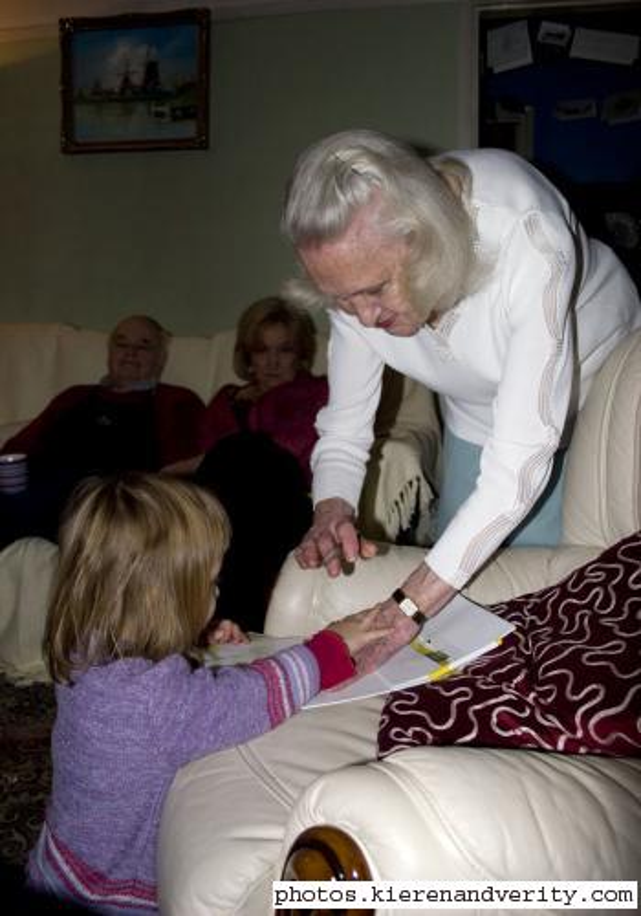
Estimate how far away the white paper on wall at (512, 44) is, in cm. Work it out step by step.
Edges: (510, 23), (510, 70)
Physical size ≈ 17.9 cm
Apparent size = 70 - 23 = 47 px
Focal length ≈ 820 px
Depth = focal length × physical size / apparent size = 820 × 17.9 / 47 = 312.3 cm
